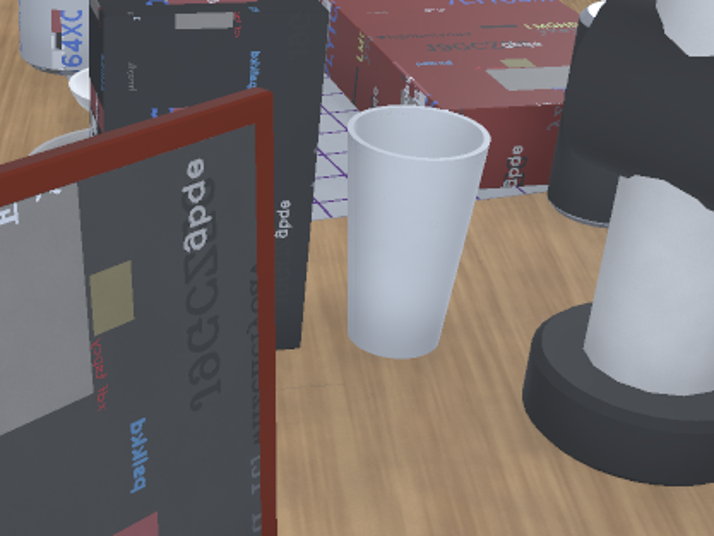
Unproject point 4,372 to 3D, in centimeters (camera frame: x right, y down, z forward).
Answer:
(-10.2, 3.0, 38.4)

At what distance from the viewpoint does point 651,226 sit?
574 millimetres

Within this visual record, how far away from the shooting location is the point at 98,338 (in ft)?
1.340

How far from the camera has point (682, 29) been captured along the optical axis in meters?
0.541

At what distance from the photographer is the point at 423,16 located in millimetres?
990

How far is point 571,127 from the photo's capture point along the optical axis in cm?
57.8

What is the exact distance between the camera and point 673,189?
56.3cm

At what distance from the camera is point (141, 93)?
58.3cm

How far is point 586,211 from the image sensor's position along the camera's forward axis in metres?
0.824

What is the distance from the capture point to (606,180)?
812mm

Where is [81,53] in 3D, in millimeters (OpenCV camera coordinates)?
(-199, -155, 970)
